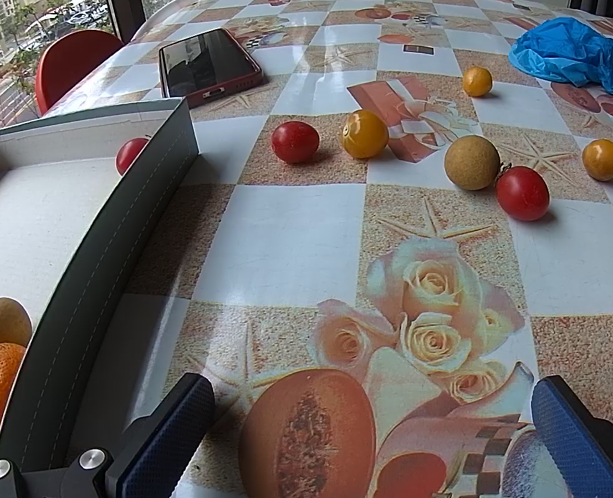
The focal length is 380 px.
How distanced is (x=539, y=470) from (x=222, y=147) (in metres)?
0.208

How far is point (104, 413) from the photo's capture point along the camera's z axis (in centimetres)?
11.3

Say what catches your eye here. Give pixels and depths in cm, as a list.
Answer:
- shallow white-lined box (57, 166): 22.2 cm

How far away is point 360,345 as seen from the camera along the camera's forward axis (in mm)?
120

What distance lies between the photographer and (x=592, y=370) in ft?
0.323

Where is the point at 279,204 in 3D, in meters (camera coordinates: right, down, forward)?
(-0.012, -0.020, 0.170)

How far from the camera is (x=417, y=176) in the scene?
171mm

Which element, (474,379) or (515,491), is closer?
(515,491)

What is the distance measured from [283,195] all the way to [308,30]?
25.2cm

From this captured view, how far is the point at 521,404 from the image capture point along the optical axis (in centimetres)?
9.8

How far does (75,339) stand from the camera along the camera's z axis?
11.5 cm

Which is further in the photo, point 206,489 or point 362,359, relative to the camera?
point 362,359

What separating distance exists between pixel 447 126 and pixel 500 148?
0.109 ft

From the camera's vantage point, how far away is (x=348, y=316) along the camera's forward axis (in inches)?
5.02

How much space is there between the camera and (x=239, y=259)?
151mm

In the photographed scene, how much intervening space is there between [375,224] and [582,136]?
0.516ft

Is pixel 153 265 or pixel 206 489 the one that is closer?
pixel 206 489

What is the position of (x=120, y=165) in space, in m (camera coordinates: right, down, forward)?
(-0.098, -0.044, 0.180)
